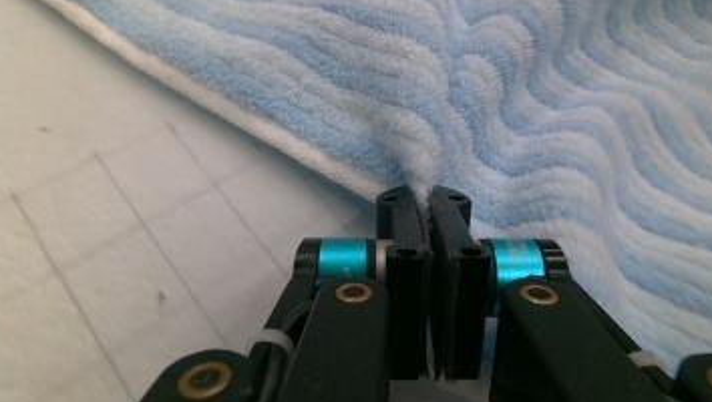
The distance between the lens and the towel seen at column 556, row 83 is 159 millimetres.
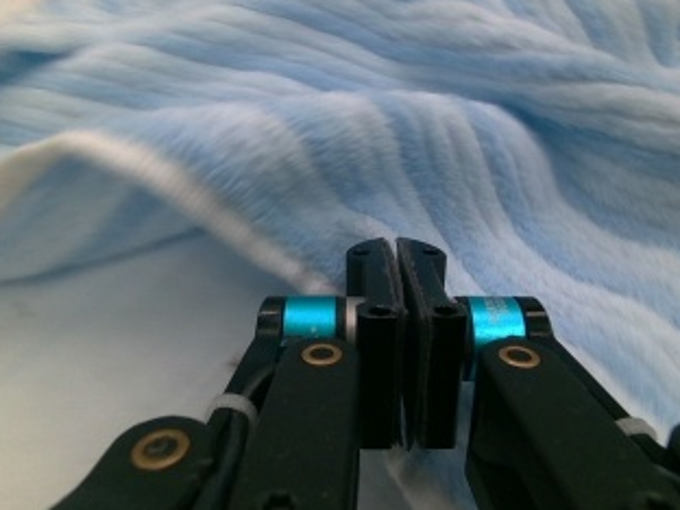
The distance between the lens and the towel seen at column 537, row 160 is 142 millimetres.
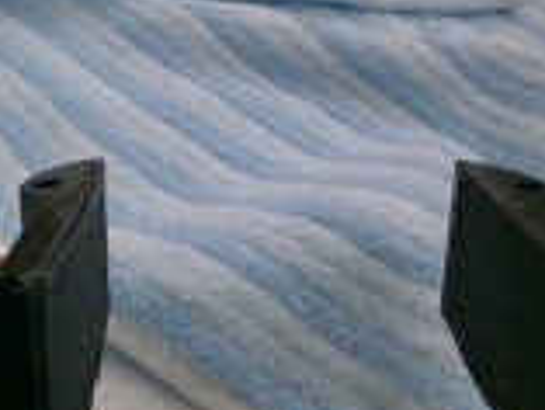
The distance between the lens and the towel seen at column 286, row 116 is 208 millimetres.
